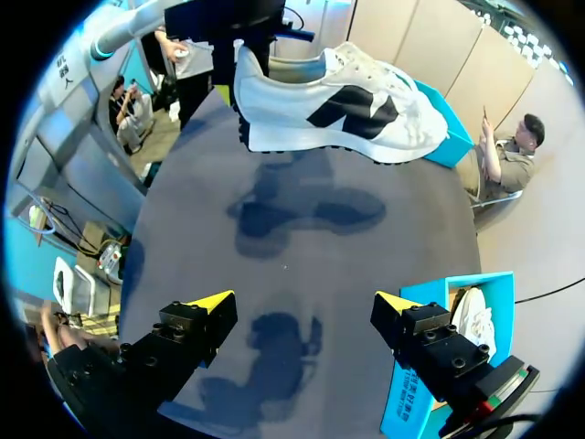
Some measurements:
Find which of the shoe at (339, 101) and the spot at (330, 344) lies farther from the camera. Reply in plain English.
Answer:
Of the shoe at (339, 101) and the spot at (330, 344), the more distant from the viewpoint is the spot at (330, 344).
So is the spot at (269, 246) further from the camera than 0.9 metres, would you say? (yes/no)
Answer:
No
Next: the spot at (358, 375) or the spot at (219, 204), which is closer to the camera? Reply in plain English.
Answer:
Comparing the spot at (358, 375) with the spot at (219, 204), the nearer to the camera is the spot at (358, 375).
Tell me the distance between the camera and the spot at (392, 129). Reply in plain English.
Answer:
The depth at the spot at (392, 129) is 0.186 metres.
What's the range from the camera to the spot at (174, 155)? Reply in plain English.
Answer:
Seen from the camera, the spot at (174, 155) lies at a depth of 0.439 metres.
